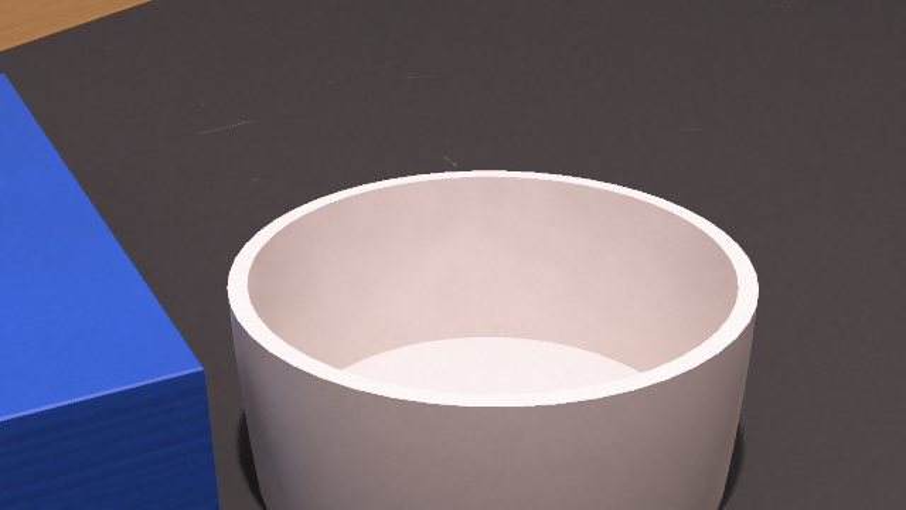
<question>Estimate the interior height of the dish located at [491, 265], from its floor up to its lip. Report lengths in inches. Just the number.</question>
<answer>1.7</answer>
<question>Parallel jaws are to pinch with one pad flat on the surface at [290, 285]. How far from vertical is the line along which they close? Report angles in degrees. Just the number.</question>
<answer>88</answer>
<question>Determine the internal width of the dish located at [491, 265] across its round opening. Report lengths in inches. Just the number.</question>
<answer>3.9</answer>
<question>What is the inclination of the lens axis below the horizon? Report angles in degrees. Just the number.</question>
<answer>25</answer>
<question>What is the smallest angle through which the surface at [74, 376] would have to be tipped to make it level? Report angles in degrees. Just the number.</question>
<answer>0</answer>
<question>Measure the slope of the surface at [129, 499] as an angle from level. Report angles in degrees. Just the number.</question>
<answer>90</answer>
